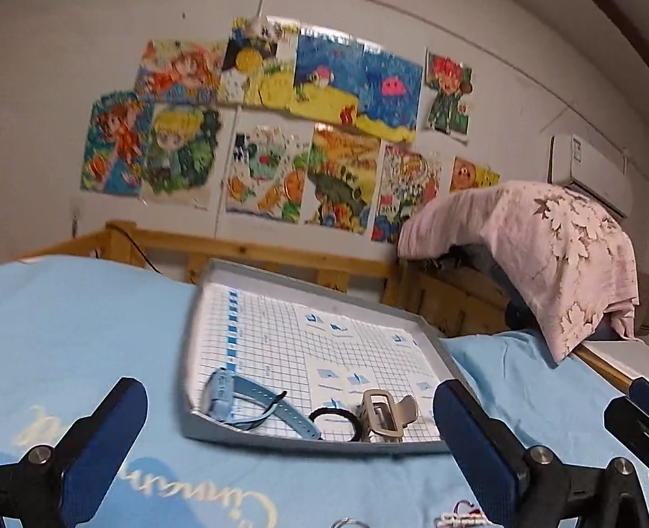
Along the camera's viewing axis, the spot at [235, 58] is 41 in out.
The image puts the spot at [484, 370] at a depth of 19 in.
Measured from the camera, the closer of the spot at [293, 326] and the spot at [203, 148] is the spot at [293, 326].
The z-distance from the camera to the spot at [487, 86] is 50 in.
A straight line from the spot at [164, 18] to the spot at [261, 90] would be 19 in long.
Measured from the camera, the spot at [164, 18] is 37 in away.
